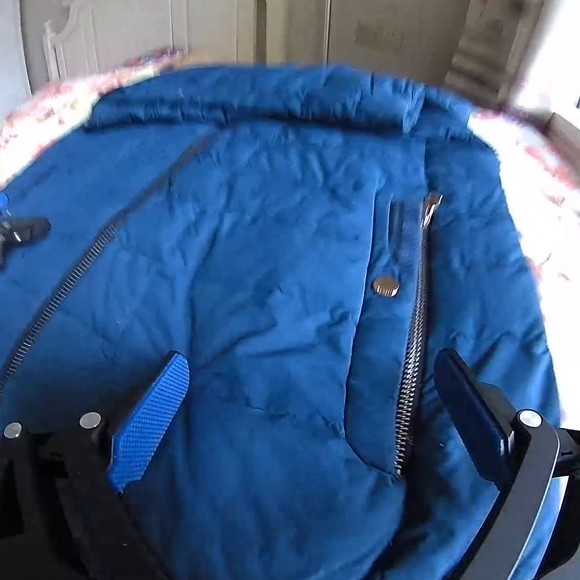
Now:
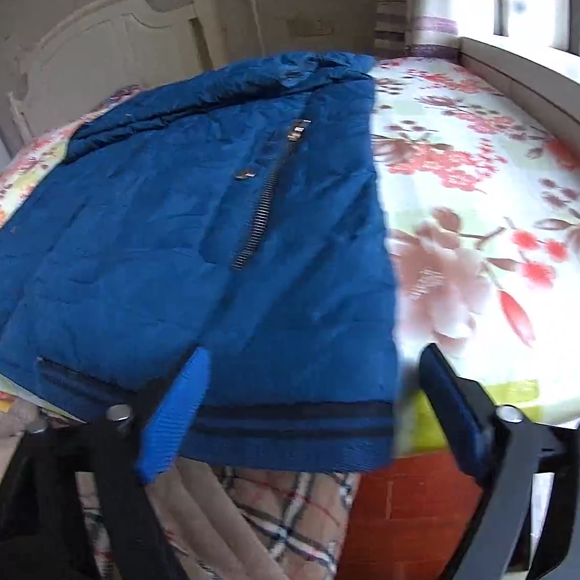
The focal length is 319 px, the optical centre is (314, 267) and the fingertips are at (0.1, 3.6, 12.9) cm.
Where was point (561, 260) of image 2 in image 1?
out of view
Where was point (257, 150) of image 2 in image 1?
[384, 233]
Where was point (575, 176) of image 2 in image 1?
out of view
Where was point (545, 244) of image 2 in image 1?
out of view
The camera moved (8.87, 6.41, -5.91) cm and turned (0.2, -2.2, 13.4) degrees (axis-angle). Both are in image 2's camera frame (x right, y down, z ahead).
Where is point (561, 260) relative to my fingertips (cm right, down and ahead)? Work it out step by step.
Same point in image 1: out of view, so can't triangulate
Estimated depth ~ 13.9 cm
Right of the camera ~ 13.9 cm
Down from the camera ~ -0.4 cm
From the fingertips = (right, down, depth) - fingertips = (13.9, -0.4, 13.9) - (0.1, 3.6, 12.9) = (13.8, -4.0, 1.0) cm
If I closed now, would that point be between the fingertips? no
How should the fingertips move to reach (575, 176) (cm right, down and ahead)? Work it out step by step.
Same point in image 1: out of view, so can't triangulate
Estimated depth ~ 19.1 cm
Right of the camera ~ 21.9 cm
Down from the camera ~ -7.7 cm
From the fingertips = (right, down, depth) - fingertips = (21.9, -7.7, 19.1) - (0.1, 3.6, 12.9) = (21.8, -11.3, 6.2) cm
If I closed now, would that point be between the fingertips? no
